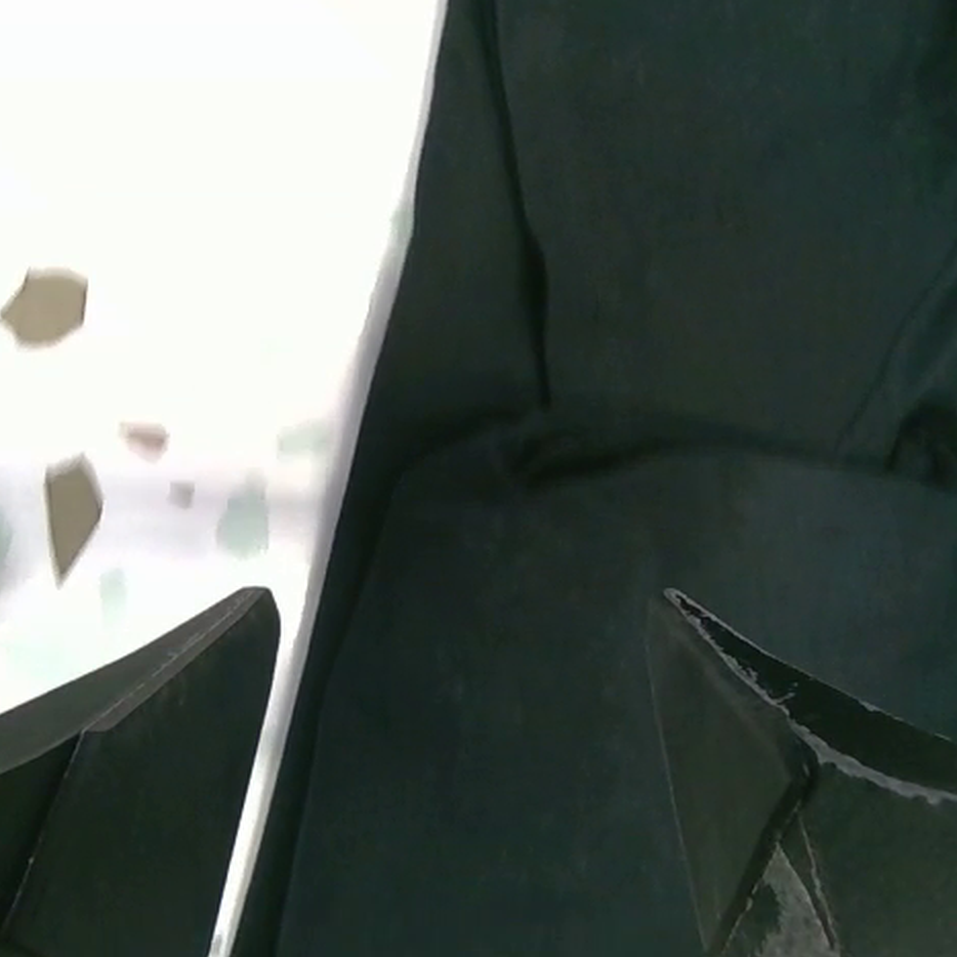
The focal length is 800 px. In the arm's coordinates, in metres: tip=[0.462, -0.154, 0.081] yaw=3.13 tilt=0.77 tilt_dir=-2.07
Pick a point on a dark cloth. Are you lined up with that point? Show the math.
Dark cloth: pixel (736, 222)
Going straight down, the gripper lands at: (368, 530)
Offset right in the image ≈ 0.108 m
Offset up in the image ≈ 0.082 m
Image right, in the arm's axes = (cos(yaw), sin(yaw)) = (cos(3.13), sin(3.13)) = (-1.000, 0.012)
Image up, in the arm's axes = (-sin(yaw), cos(yaw)) = (-0.012, -1.000)
Move = offset right × image right + offset up × image up = 0.108 × (-1.000, 0.012) + 0.082 × (-0.012, -1.000) = (-0.109, -0.081) m
Target = tip + move = (0.462, -0.154) + (-0.109, -0.081) = (0.353, -0.235) m
Distance to move = √((-0.109)² + (-0.081)²) = 0.136 m
Lined up (within 0.02 m)? 0.136 ≥ 0.02, so no
